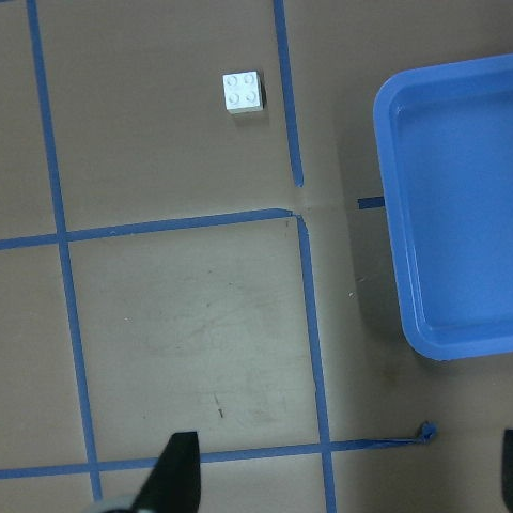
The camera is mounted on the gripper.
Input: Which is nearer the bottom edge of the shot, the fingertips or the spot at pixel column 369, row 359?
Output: The fingertips are closer to the bottom edge than the spot at pixel column 369, row 359.
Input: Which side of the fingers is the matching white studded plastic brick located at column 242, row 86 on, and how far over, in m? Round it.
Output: Approximately 0.08 meters to the left.
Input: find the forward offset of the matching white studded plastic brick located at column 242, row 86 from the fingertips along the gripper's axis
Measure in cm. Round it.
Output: Something like 32 centimeters.
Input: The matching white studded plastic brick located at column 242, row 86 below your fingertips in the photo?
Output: No.
